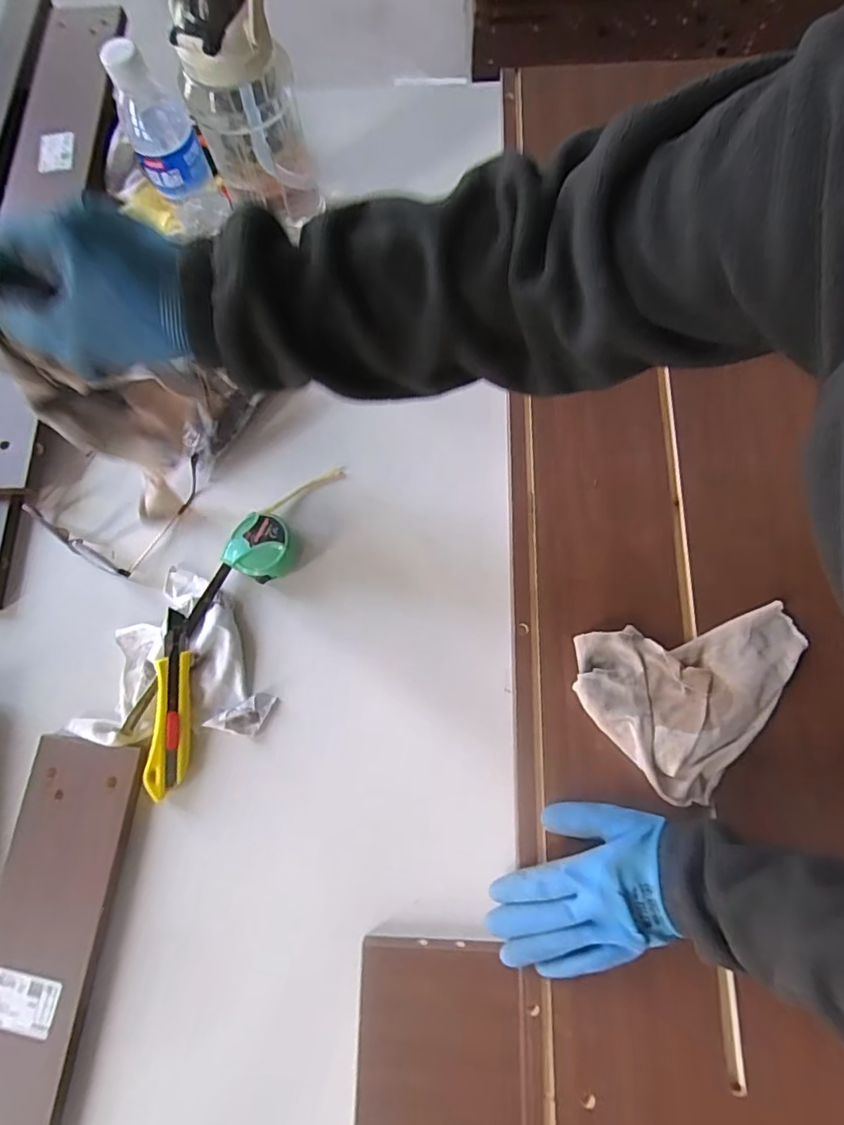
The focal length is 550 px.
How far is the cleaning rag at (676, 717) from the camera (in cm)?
48.8
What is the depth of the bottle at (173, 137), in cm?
53.6
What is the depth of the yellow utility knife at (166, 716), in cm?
51.4
